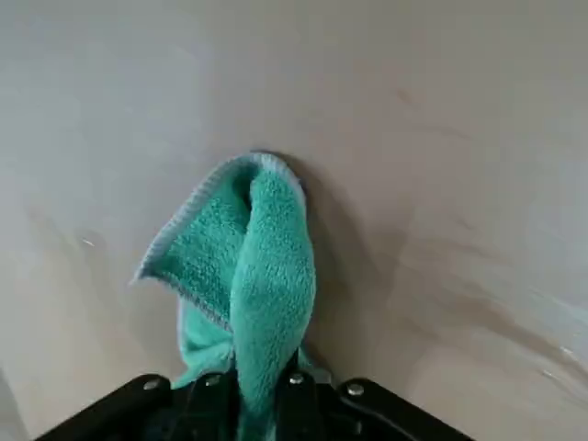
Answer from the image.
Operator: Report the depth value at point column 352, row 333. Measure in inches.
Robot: 6.2 inches
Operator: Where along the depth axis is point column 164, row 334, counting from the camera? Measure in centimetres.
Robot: 20.9 centimetres
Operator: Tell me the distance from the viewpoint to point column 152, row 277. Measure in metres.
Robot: 0.143 metres
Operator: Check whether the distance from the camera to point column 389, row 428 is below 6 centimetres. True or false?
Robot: false
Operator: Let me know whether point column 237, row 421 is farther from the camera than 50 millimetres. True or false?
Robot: true
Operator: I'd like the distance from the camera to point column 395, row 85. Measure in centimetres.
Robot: 11.1 centimetres
